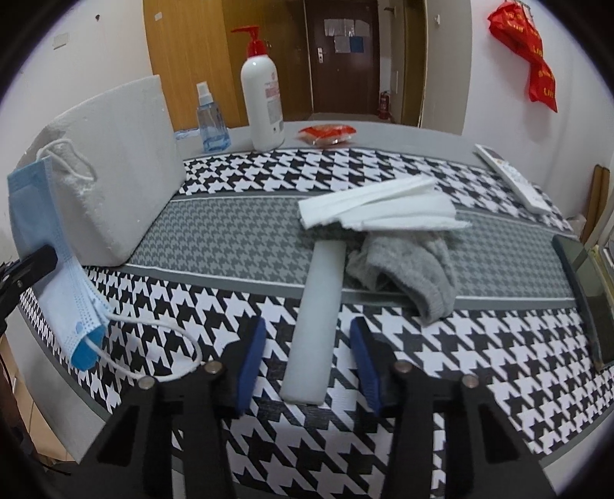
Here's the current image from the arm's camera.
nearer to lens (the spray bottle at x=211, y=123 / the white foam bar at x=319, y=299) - The white foam bar
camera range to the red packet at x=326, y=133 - 0.290 m
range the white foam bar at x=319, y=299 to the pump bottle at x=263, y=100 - 0.271 m
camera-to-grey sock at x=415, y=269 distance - 0.127 m
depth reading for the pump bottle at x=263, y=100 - 0.254 m
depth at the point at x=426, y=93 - 1.304 m
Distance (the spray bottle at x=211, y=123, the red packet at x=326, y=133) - 0.191 m
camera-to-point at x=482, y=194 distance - 0.217 m
